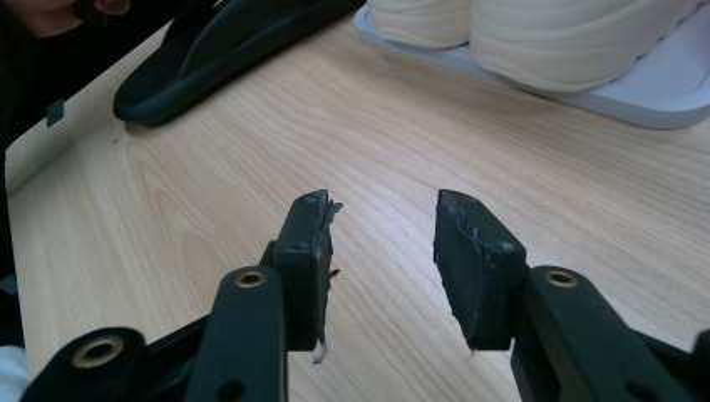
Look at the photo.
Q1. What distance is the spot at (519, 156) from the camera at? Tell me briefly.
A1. The scene depth at the spot at (519, 156) is 195 millimeters.

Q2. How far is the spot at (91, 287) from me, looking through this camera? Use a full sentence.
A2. The distance between the camera and the spot at (91, 287) comes out to 251 millimeters.

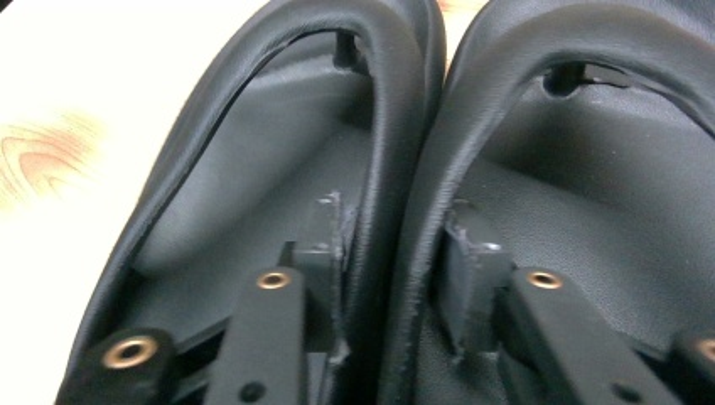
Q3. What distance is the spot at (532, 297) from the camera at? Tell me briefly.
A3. The scene depth at the spot at (532, 297) is 68 millimeters.

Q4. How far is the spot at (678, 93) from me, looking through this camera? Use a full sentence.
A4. The distance between the camera and the spot at (678, 93) comes out to 77 millimeters.

